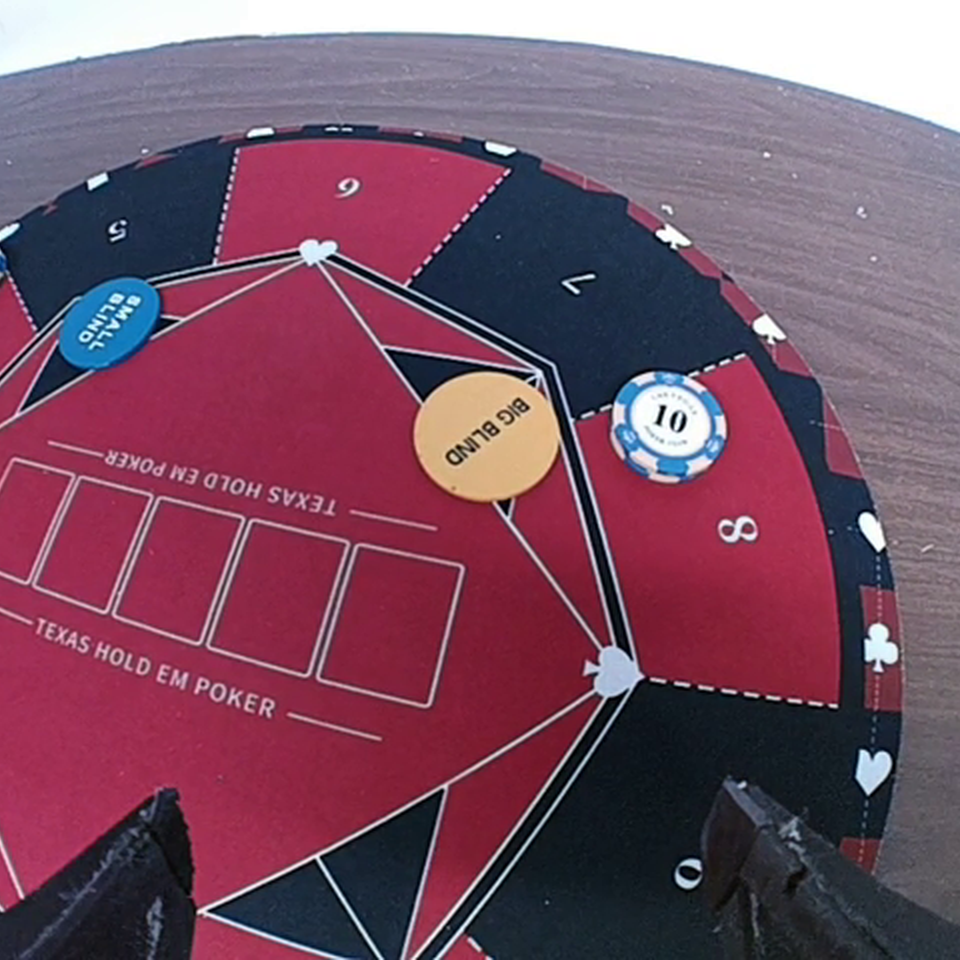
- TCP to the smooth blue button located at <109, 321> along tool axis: 20.1 cm.
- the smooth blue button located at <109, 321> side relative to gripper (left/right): Left.
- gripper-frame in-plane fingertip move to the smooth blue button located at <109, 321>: Left: 14.4 cm; up: 4.3 cm.
